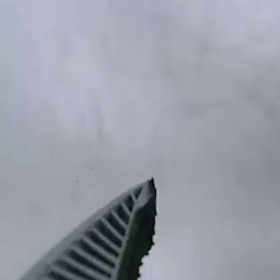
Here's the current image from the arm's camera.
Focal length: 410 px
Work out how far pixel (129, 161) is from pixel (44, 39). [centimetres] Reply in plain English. Roughly 7.7 cm.
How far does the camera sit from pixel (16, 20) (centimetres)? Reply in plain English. Looks like 22.1 cm.
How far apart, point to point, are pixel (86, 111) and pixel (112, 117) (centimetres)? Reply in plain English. I'd say 1.3 cm.
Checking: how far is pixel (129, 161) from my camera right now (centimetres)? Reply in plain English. 19.6 cm, roughly.
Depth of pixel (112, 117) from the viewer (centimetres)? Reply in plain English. 20.1 cm from the camera.
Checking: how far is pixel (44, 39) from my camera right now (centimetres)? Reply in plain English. 21.6 cm, roughly.
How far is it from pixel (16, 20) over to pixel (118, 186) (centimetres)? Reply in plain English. Around 10.2 cm.
